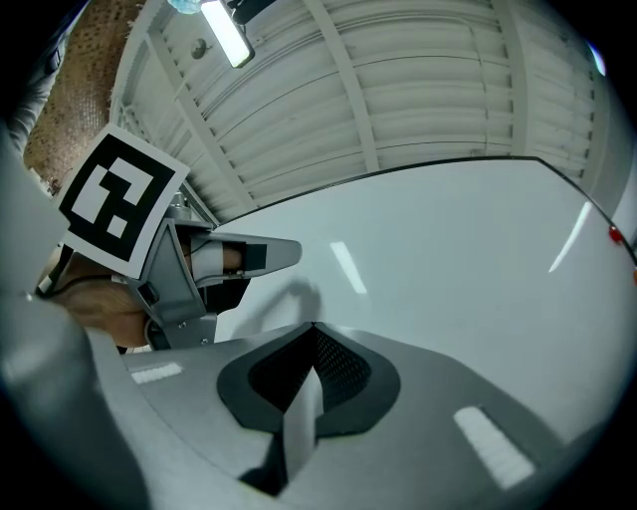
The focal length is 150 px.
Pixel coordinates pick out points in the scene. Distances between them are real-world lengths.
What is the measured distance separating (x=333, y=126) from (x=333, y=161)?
335 mm

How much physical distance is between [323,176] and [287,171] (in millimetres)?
423

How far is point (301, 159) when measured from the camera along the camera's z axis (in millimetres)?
1414

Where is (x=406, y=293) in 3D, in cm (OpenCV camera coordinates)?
(7.7, 3.7, 11.6)

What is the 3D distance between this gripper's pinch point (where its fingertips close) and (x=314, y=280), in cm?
6.6

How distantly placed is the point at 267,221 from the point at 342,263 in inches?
10.28

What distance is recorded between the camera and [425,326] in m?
0.091

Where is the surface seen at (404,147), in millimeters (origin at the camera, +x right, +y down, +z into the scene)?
(758, -879, 1050)

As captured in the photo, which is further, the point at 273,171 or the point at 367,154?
the point at 273,171

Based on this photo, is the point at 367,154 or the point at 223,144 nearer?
the point at 367,154

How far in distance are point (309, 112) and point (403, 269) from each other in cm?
152.7

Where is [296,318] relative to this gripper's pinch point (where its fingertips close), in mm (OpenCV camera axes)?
(-14, 16, 38)

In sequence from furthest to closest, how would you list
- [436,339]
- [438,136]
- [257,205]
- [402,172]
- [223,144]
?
1. [257,205]
2. [223,144]
3. [438,136]
4. [402,172]
5. [436,339]

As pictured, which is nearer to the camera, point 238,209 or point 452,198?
point 452,198

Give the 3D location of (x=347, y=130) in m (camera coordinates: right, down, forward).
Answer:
(0.270, -1.027, 1.096)

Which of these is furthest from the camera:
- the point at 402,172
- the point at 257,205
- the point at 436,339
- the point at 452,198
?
the point at 257,205

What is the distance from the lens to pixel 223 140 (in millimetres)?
1398

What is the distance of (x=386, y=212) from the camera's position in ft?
0.652

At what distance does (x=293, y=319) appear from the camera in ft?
0.475

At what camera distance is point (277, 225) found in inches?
12.52

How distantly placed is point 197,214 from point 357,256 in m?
2.839

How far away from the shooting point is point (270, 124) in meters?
1.185

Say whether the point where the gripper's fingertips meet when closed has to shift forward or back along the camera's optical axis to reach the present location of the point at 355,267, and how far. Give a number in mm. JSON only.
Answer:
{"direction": "forward", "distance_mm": 52}

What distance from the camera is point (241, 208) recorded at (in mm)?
1945

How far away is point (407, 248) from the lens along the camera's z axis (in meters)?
0.146

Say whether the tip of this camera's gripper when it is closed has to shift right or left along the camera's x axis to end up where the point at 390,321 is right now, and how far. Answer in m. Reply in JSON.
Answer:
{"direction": "right", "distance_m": 0.066}

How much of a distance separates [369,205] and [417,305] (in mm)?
168
